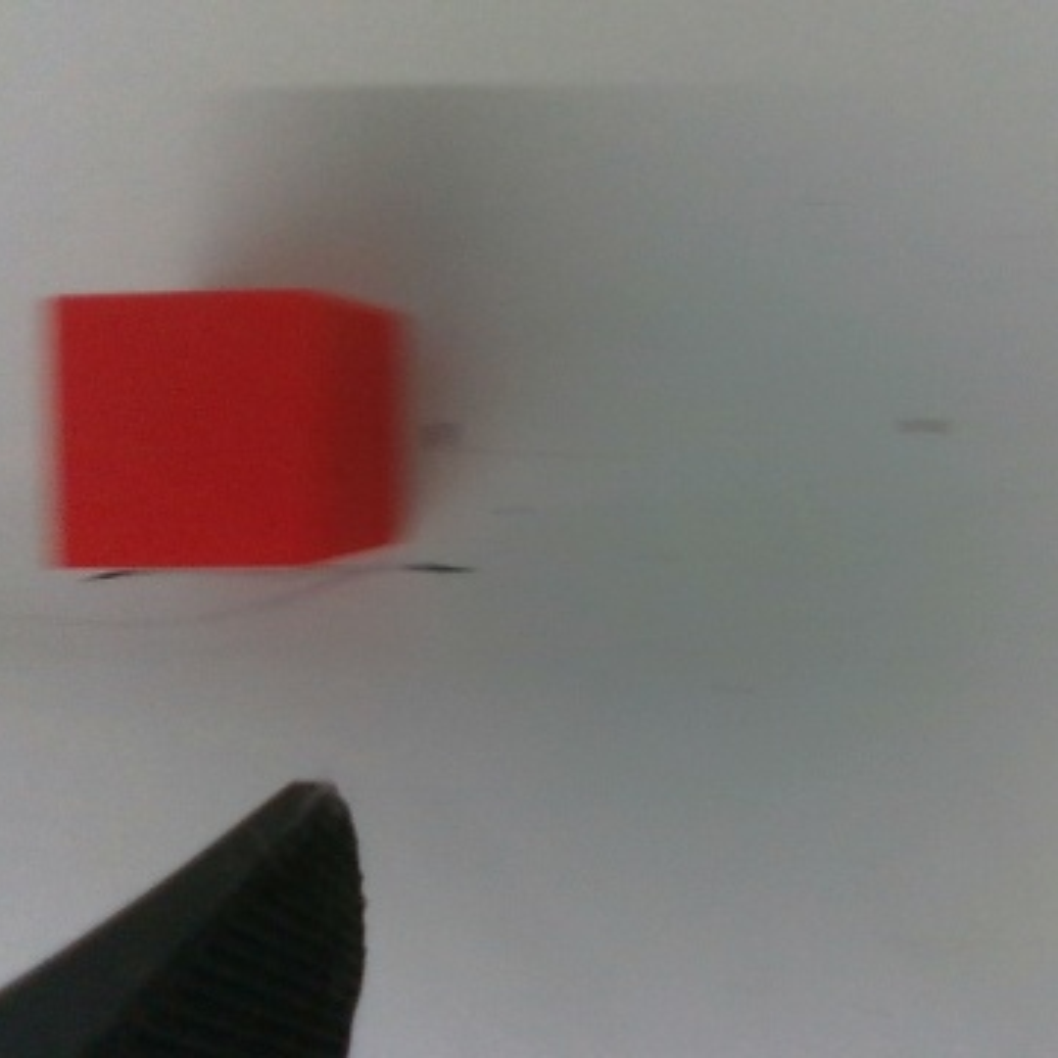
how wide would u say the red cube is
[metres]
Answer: 0.048 metres
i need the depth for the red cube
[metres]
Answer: 0.234 metres
